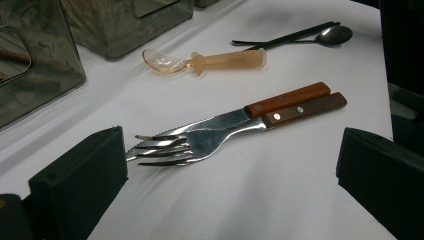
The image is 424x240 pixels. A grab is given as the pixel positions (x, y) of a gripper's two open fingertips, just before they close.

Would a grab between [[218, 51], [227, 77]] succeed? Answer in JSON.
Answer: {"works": true}

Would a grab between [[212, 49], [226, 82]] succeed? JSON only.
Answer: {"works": true}

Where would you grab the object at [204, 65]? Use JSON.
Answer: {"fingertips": [[220, 52], [233, 77]]}

